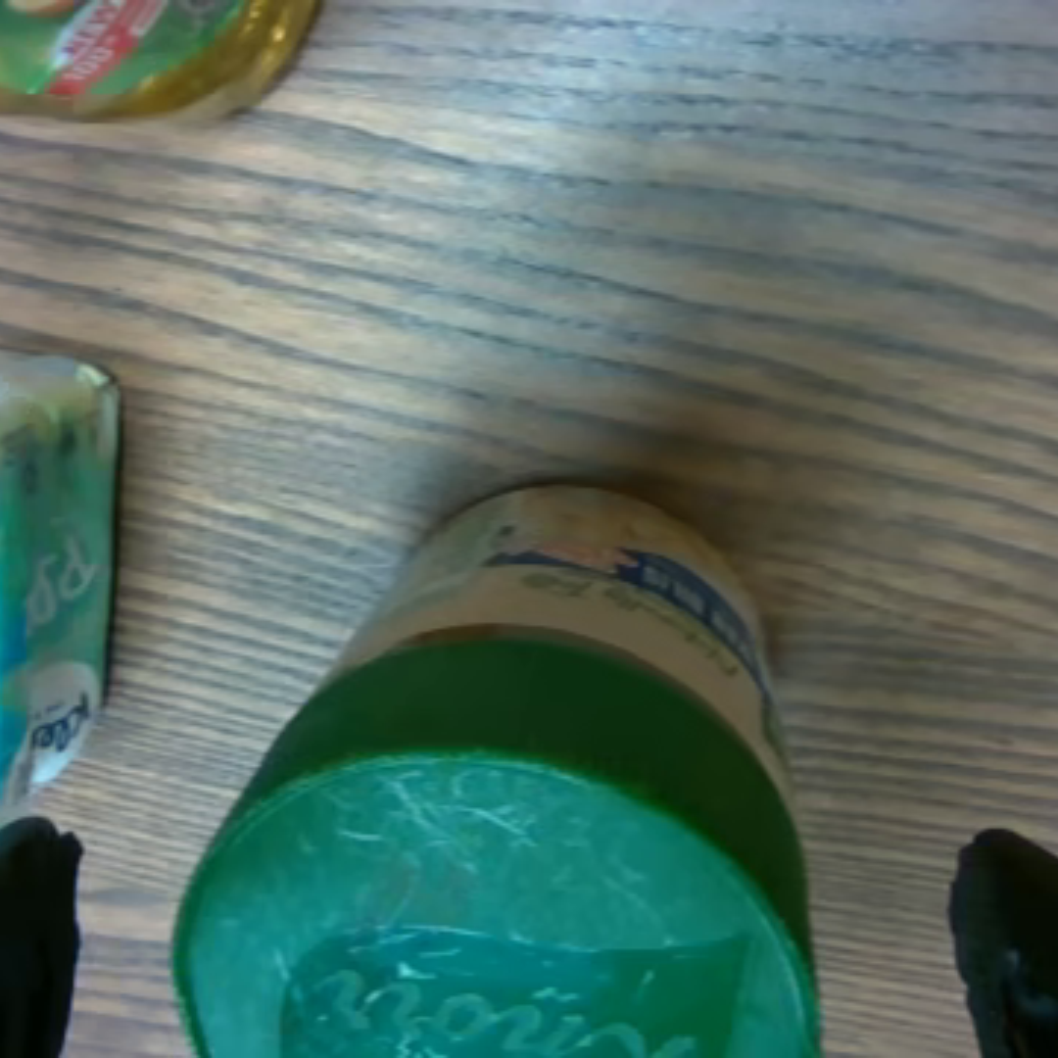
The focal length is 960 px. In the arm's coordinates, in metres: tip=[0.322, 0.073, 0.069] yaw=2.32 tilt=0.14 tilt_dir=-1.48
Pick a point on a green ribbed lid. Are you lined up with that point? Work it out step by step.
Green ribbed lid: at (501, 880)
Going straight down, the gripper lands at: (533, 874)
Gap right in the picture ≈ -0.003 m
Gap up in the picture ≈ 0.004 m
Picture right, in the arm's axes = (cos(yaw), sin(yaw)) = (cos(2.32), sin(2.32)) = (-0.681, 0.732)
Picture up, in the arm's axes = (-sin(yaw), cos(yaw)) = (-0.732, -0.681)
Move = gap right × picture right + gap up × picture up = -0.003 × (-0.681, 0.732) + 0.004 × (-0.732, -0.681) = (-0.001, -0.005) m
Target = tip + move = (0.322, 0.073) + (-0.001, -0.005) = (0.321, 0.068) m
Length of the move = √((-0.001)² + (-0.005)²) = 0.005 m
Lined up (within 0.02 m)? 0.005 < 0.02, so yes
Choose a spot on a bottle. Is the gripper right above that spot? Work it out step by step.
Bottle: at (95, 60)
Going straight down, the gripper lands at: (533, 874)
Gap right in the picture ≈ -0.057 m
Gap up in the picture ≈ 0.079 m
Picture right, in the arm's axes = (cos(yaw), sin(yaw)) = (cos(2.32), sin(2.32)) = (-0.681, 0.732)
Picture up, in the arm's axes = (-sin(yaw), cos(yaw)) = (-0.732, -0.681)
Move = gap right × picture right + gap up × picture up = -0.057 × (-0.681, 0.732) + 0.079 × (-0.732, -0.681) = (-0.019, -0.096) m
Target = tip + move = (0.322, 0.073) + (-0.019, -0.096) = (0.303, -0.023) m
Length of the move = √((-0.019)² + (-0.096)²) = 0.098 m
Lined up (within 0.02 m)? 0.098 ≥ 0.02, so no
